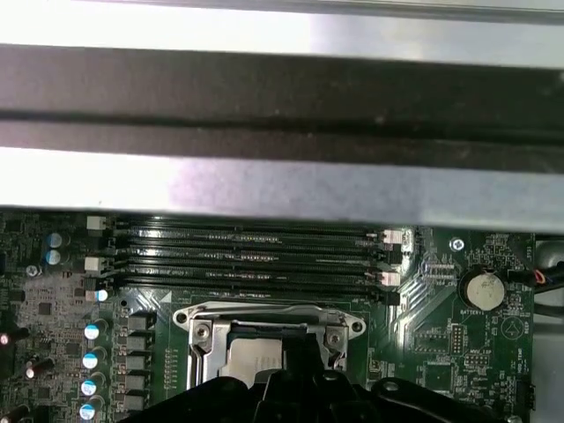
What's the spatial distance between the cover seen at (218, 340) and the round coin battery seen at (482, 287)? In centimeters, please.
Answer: The distance is about 14.1 centimeters.
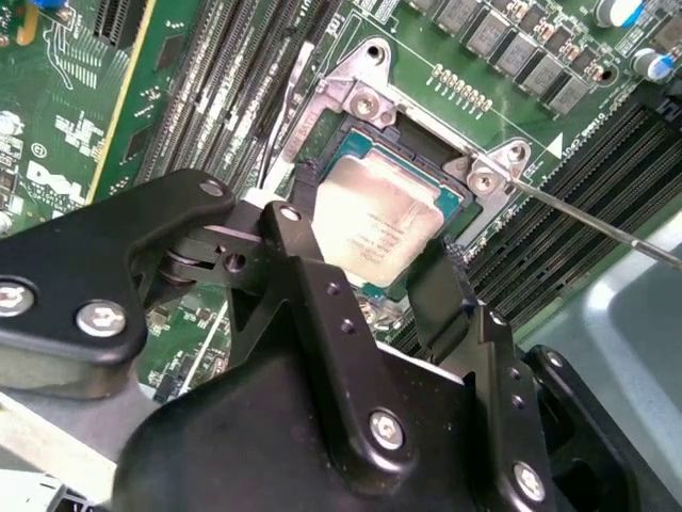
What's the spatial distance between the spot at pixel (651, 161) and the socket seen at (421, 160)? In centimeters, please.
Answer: The distance is about 7.5 centimeters.
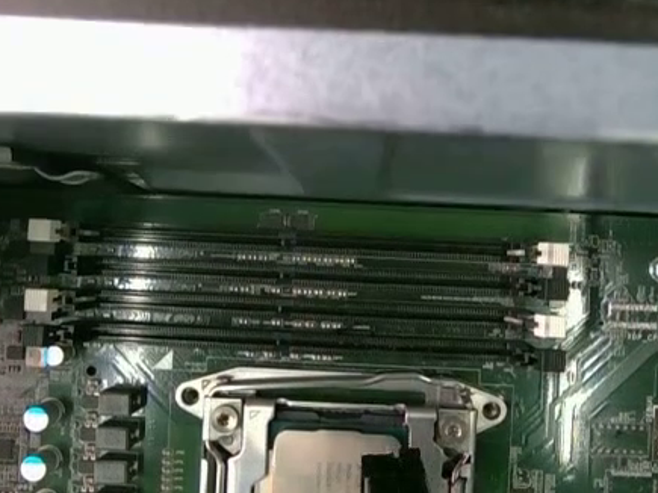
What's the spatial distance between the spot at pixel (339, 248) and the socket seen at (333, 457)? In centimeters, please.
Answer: The distance is about 6.3 centimeters.
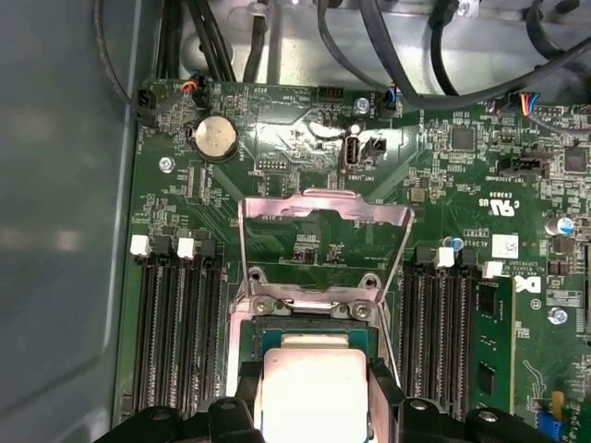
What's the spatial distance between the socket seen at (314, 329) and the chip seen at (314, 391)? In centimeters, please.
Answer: The distance is about 2.5 centimeters.
